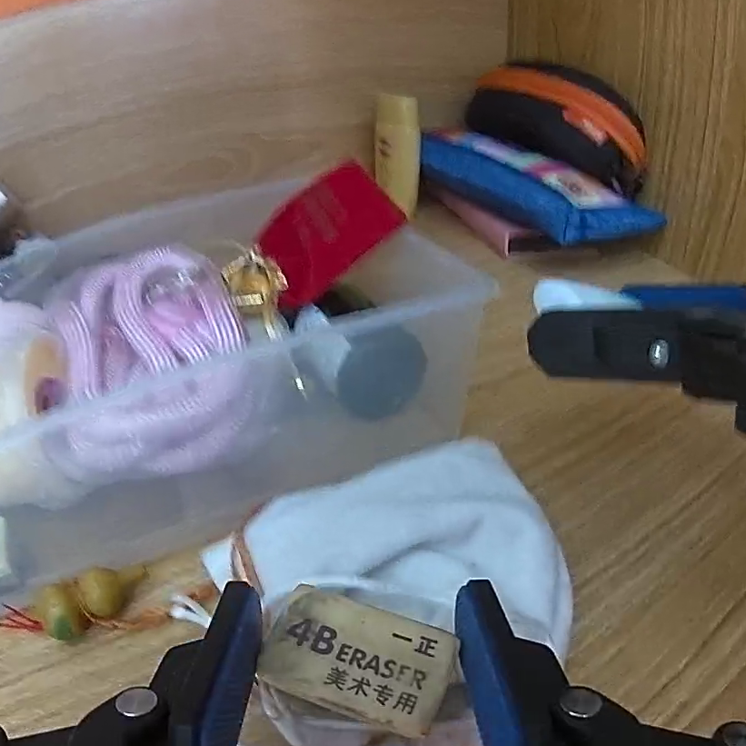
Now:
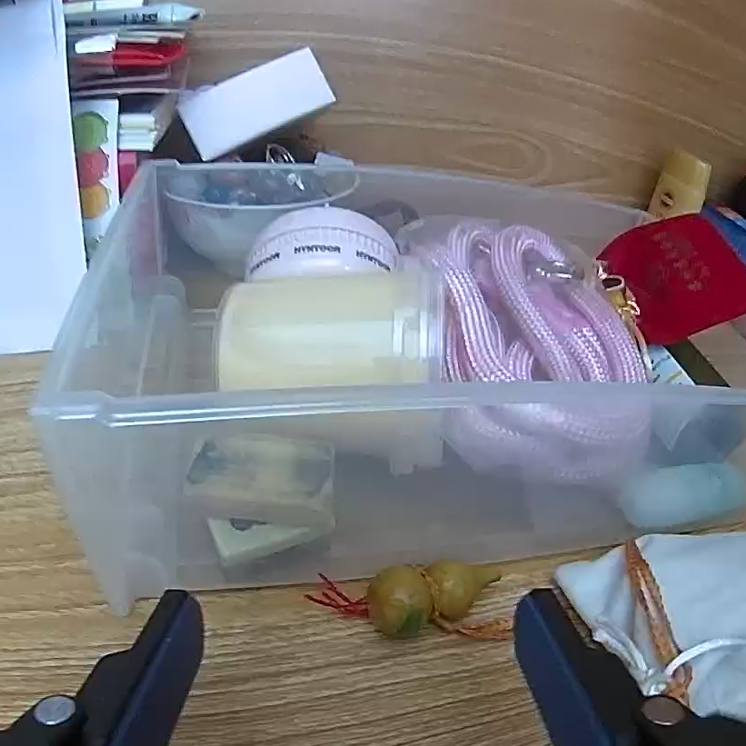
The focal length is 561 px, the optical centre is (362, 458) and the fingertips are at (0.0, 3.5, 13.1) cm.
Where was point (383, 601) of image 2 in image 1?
[44, 616]
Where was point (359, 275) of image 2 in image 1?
out of view
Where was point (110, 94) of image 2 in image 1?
out of view
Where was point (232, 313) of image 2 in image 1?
out of view
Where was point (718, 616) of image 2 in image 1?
[300, 568]
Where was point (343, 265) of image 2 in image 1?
out of view
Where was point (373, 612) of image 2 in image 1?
[46, 627]
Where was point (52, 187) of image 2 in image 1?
out of view
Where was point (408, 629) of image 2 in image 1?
[66, 634]
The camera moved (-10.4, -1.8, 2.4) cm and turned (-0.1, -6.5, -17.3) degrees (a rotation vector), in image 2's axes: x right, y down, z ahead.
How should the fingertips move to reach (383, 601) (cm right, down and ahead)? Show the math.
Same point in image 1: (44, 616)
Lens distortion: too large to triangulate
Depth by eye ≈ 14.7 cm
Right of the camera = (x - centre x) × depth / focal length = (383 - 362) × 14.7 / 561 = 0.6 cm
Down from the camera = (y - centre y) × depth / focal length = (601 - 458) × 14.7 / 561 = 3.7 cm
From the fingertips = (right, down, depth) - fingertips = (0.6, 3.7, 14.7) - (0.0, 3.5, 13.1) = (0.6, 0.2, 1.6) cm
Would the fingertips close on that exact spot? maybe
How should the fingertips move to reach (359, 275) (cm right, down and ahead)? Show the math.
Same point in image 1: out of view, so can't triangulate
Depth by eye ≈ 16.3 cm
Right of the camera ≈ -0.1 cm
Down from the camera ≈ -5.5 cm
From the fingertips = (right, down, depth) - fingertips = (-0.1, -5.5, 16.3) - (0.0, 3.5, 13.1) = (-0.1, -9.0, 3.2) cm
Would the fingertips close on that exact spot? no
